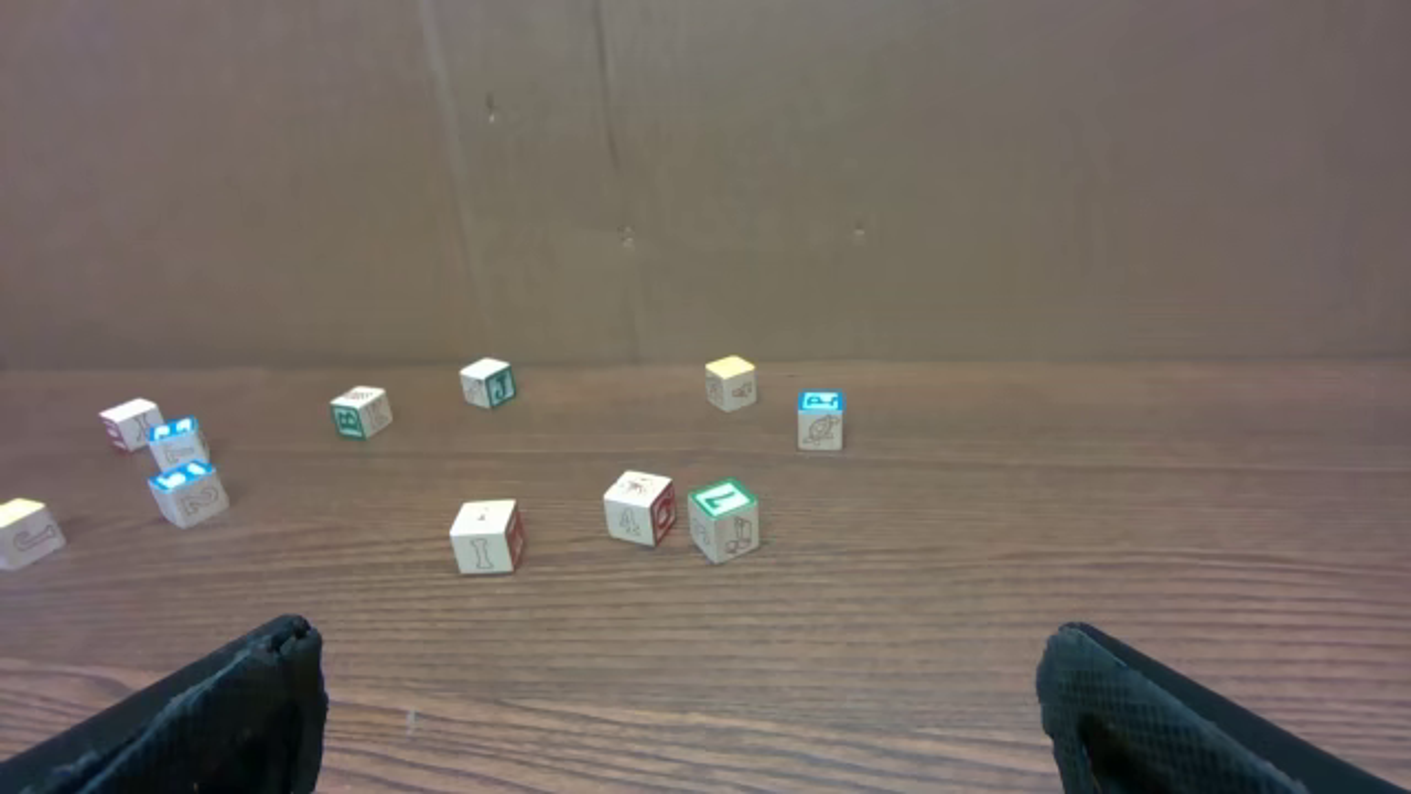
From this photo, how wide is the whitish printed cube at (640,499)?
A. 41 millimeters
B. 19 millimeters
A

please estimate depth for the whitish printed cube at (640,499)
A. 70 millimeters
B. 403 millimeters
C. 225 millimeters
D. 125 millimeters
B

